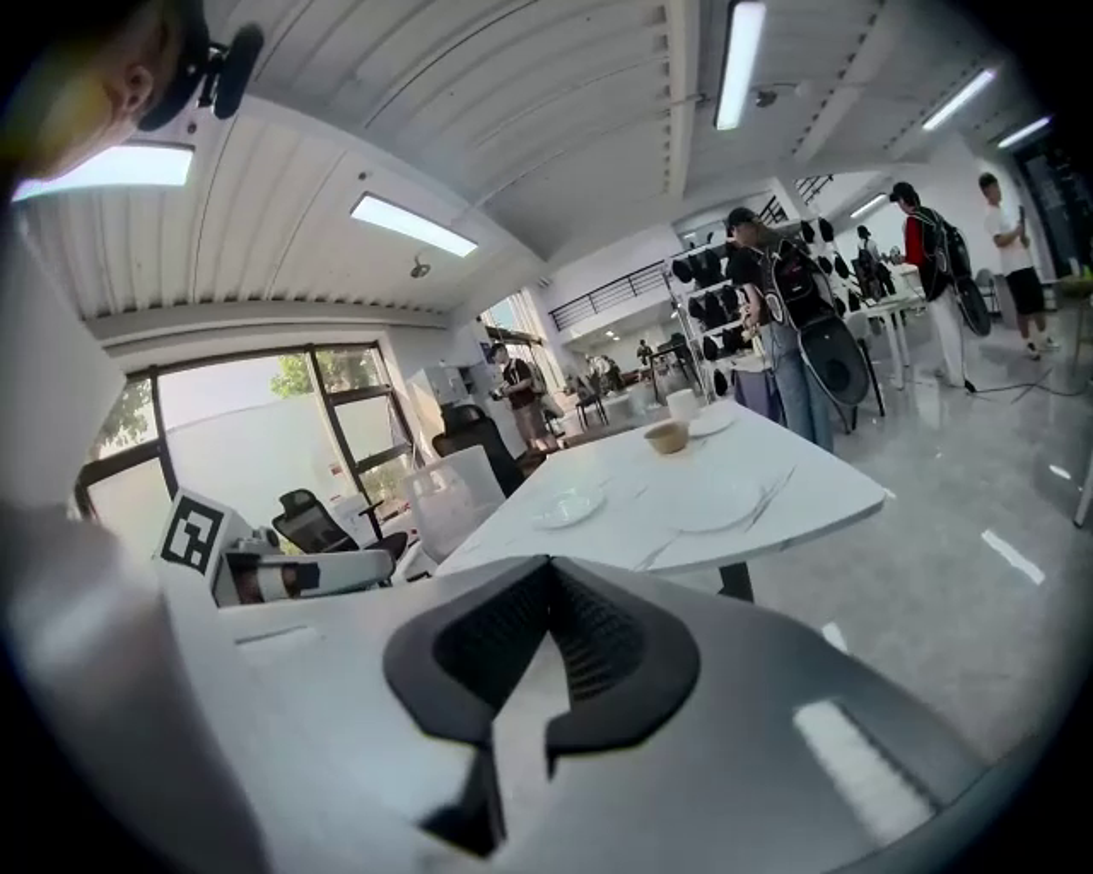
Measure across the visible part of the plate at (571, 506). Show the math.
Physical span ≈ 15.1 cm
Opposite edges: (534, 524), (600, 492)
Span in pixels = √((600 − 534)² + (524 − 492)²) = 73 px
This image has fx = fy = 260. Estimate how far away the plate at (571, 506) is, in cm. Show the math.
Distance from the camera = focal length × physical span / span in pixels = 260 × 15.1 / 73 = 53.8 cm
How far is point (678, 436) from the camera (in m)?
0.552
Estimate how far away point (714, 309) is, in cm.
223.7
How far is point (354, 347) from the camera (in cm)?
279.4
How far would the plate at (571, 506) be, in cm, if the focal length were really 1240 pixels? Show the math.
Distance from the camera = focal length × physical span / span in pixels = 1240 × 15.1 / 73 = 256.5 cm
